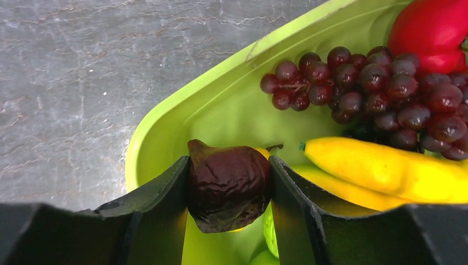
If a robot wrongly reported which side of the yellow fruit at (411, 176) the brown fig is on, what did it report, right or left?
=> Right.
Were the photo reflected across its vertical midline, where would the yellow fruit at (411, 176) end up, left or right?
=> Left.
